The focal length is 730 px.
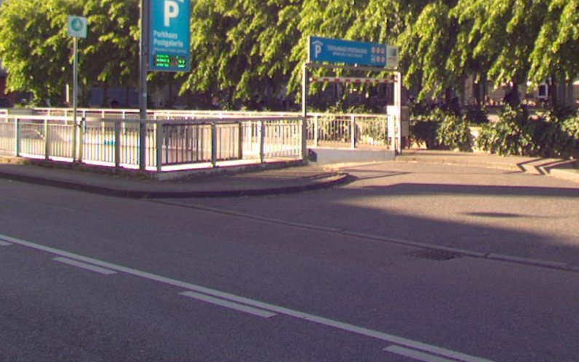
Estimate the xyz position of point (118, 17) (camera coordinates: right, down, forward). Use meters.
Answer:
(-7.80, -7.28, 33.18)

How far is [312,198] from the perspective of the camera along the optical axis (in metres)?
11.9

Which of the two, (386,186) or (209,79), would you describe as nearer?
(386,186)

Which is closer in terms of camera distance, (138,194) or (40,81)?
(138,194)

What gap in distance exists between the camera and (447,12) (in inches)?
713

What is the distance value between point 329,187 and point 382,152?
6.68m

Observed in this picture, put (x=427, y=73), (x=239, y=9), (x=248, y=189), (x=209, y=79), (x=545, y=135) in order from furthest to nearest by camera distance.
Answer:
1. (x=209, y=79)
2. (x=239, y=9)
3. (x=427, y=73)
4. (x=545, y=135)
5. (x=248, y=189)

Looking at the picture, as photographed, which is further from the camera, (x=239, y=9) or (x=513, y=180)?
(x=239, y=9)

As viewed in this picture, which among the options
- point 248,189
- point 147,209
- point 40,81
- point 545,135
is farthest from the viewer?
point 40,81

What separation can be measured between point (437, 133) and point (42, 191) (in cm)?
1109

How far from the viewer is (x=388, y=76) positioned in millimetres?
20595

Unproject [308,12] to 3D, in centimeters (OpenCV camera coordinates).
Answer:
(65, -546, 2391)

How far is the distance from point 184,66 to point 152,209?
446cm

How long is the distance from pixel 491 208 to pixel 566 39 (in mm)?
6394

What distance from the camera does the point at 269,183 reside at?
43.0 feet

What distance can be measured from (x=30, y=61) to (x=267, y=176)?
80.0 feet

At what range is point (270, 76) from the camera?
27.1 meters

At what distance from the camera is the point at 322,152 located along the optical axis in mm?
20942

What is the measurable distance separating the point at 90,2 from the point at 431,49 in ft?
65.0

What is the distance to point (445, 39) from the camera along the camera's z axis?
19.0 metres

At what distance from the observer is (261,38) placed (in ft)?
87.4

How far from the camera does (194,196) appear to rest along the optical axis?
39.6 feet

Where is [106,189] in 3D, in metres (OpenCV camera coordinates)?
(-3.15, 0.12, 12.95)
